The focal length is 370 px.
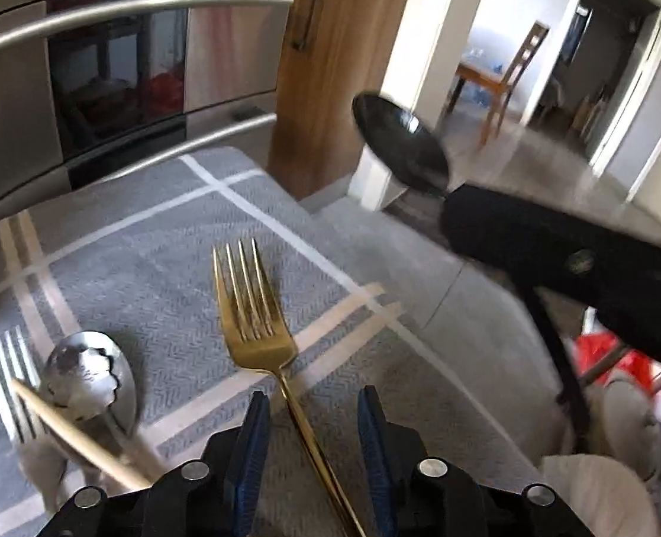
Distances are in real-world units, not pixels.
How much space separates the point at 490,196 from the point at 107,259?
0.171 m

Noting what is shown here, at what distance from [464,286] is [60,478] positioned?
105.2 centimetres

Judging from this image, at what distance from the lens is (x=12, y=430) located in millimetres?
90

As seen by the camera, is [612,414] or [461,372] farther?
[461,372]

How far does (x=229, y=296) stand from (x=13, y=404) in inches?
4.27

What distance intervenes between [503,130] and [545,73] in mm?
955

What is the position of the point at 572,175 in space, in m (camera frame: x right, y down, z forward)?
(1.854, -0.769, 2.300)

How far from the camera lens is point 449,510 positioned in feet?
0.187

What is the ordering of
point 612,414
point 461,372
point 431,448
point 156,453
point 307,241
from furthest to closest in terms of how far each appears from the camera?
point 461,372 → point 612,414 → point 307,241 → point 431,448 → point 156,453

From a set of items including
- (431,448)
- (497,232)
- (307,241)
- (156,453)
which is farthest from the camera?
(307,241)

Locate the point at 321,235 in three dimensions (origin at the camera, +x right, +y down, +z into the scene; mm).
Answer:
(-5, -18, 203)

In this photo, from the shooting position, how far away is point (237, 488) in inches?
2.59

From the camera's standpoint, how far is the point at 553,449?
70.6 cm

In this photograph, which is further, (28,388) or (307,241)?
(307,241)

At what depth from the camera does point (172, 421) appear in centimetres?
11.6

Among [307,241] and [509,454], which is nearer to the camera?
[509,454]

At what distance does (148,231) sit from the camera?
179 millimetres

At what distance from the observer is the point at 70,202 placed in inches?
7.23

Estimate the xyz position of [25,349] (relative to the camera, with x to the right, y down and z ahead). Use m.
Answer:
(-0.133, 0.031, 0.115)

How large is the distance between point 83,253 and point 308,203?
857mm

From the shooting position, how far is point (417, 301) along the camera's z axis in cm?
93.0

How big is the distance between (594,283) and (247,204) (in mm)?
186

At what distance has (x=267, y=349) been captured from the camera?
145mm
